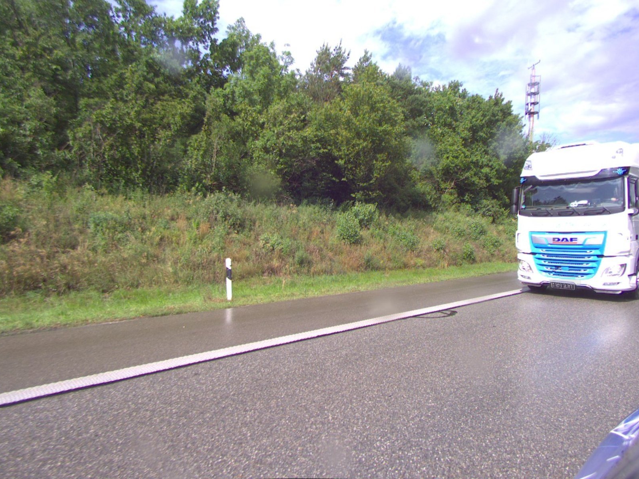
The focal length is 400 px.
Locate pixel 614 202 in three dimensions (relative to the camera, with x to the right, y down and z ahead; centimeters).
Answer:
(688, -83, 951)

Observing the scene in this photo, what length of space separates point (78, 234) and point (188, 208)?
16.2 ft

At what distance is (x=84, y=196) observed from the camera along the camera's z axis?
1379 cm

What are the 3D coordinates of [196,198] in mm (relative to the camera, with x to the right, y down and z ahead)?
(-4874, -1541, 15465)

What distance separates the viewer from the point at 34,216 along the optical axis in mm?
10958

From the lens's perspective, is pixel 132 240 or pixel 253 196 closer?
pixel 132 240

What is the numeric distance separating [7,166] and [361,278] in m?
12.8

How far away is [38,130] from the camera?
13950mm

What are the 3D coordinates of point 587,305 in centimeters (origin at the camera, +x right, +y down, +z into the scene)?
(575, 137, 877)

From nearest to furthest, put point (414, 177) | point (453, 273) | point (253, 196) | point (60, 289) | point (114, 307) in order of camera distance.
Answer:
point (114, 307), point (60, 289), point (453, 273), point (253, 196), point (414, 177)

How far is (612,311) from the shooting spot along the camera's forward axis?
26.3 feet

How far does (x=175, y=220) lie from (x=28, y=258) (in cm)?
520

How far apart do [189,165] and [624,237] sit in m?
15.0

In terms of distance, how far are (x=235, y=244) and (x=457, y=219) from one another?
17987 mm

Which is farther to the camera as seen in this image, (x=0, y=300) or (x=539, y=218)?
(x=539, y=218)

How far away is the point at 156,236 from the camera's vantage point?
39.2 ft

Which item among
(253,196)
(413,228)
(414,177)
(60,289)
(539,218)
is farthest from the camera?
(414,177)

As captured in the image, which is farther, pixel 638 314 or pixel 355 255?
pixel 355 255

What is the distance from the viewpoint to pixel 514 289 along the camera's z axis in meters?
11.4

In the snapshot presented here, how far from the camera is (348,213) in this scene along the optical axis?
833 inches

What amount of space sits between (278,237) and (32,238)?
24.6ft

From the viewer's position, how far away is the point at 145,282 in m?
10.4

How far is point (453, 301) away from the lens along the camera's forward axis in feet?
29.8
